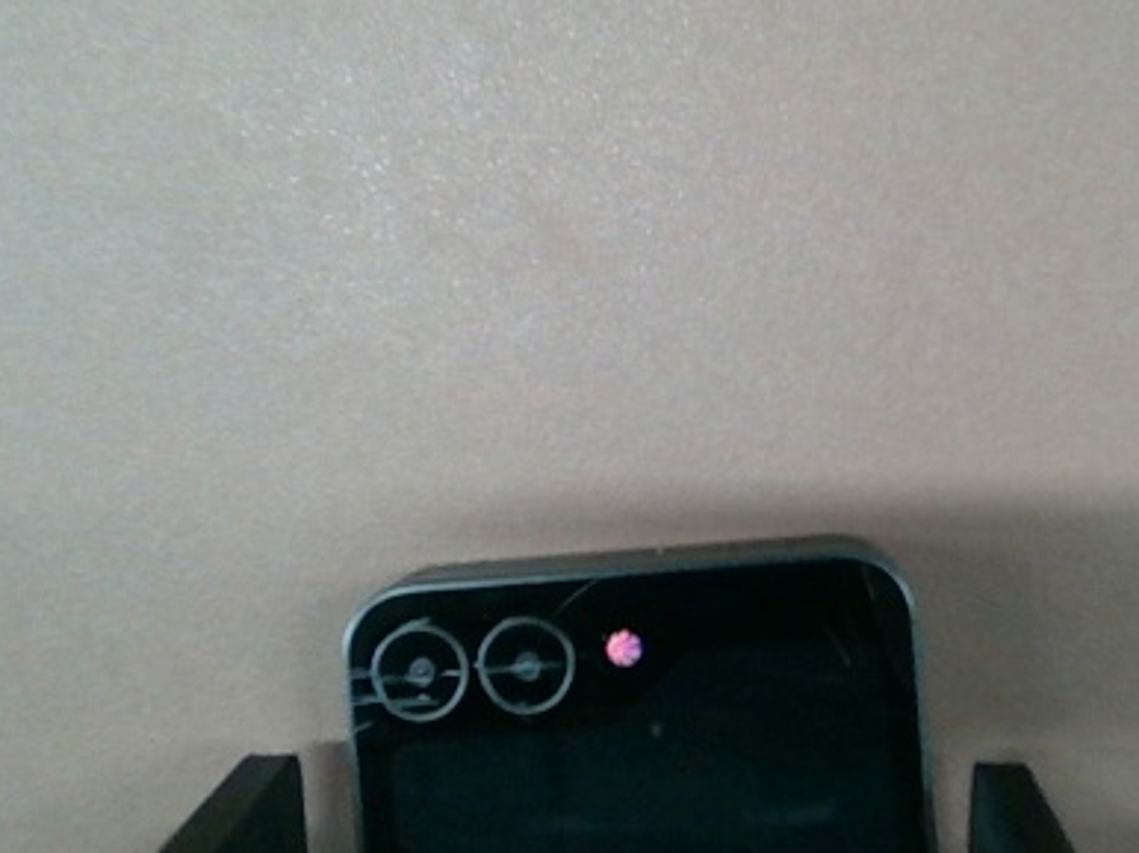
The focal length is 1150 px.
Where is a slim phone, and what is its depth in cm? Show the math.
Position in the image: (647, 801)
Opposite edges: (362, 846), (930, 805)
Size in pixels = sqrt((930 - 362)^2 + (846 - 805)^2) = 569 px
Physical size: about 7.2 cm
Distance = focal length * physical size / size in pixels = 1150 * 7.2 / 569 = 14.6 cm
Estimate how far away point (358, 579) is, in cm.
15.7
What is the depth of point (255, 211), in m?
0.158
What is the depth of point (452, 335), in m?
0.157
